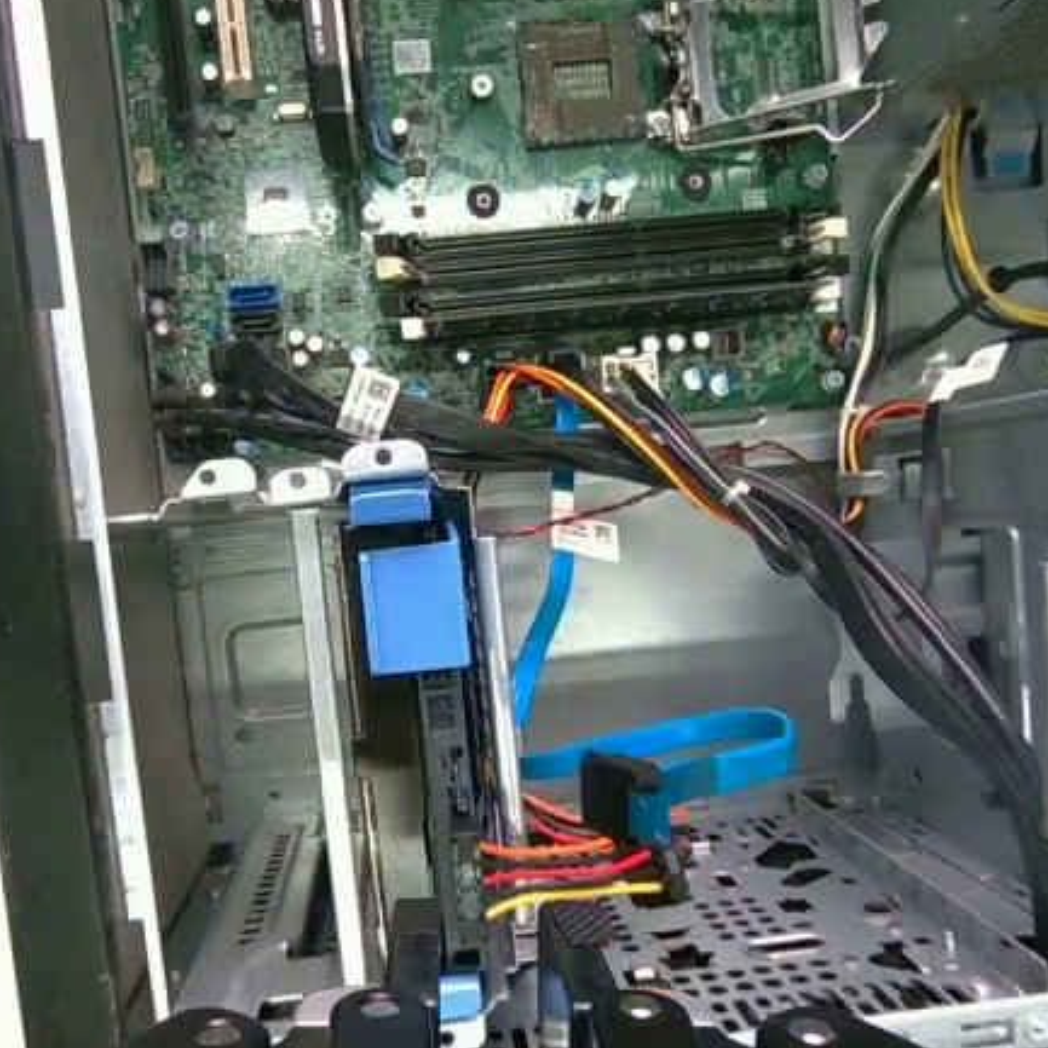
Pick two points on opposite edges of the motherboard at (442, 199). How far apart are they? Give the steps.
True size ≈ 24.6 cm
Edges: (136, 199), (836, 199)
Size in the image = 836 - 136 = 700 px
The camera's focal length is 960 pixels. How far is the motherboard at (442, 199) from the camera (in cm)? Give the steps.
Depth = focal length · true size / size in the image = 960 · 24.6 / 700 = 33.7 cm
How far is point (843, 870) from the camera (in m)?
0.302
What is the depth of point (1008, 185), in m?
0.351
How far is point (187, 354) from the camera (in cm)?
33.1
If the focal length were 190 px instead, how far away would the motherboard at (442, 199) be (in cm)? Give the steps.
Depth = focal length · true size / size in the image = 190 · 24.6 / 700 = 6.7 cm
